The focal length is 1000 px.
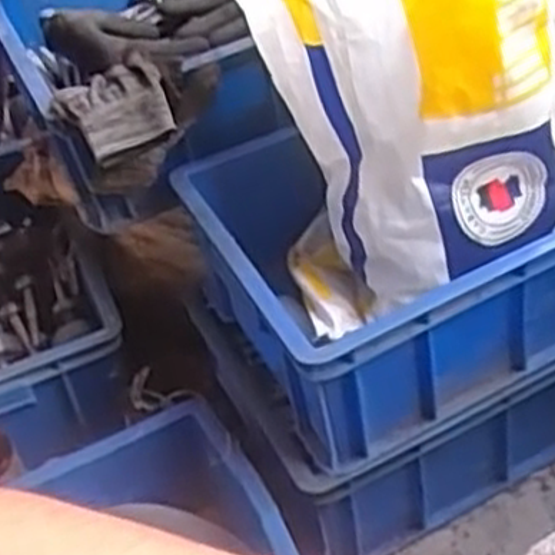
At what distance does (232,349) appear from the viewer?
3.165 feet

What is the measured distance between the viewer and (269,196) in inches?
37.89

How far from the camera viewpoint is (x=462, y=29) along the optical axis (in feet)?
2.292

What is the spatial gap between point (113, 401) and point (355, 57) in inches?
16.39

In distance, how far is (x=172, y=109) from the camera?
0.854 m

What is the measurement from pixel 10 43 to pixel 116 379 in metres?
0.333

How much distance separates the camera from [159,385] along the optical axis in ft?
3.432

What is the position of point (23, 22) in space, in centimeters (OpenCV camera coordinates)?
(-26.1, -26.6, 105.3)

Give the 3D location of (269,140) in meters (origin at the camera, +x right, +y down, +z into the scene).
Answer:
(-0.007, -0.130, 0.947)

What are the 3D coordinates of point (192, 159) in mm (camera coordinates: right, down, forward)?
(-77, -109, 923)

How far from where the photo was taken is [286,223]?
3.188 ft

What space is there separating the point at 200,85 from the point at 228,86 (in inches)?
1.97

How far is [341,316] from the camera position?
2.920ft

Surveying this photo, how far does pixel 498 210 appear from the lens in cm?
82.7

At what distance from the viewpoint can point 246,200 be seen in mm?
955

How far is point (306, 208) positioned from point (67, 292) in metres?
0.284
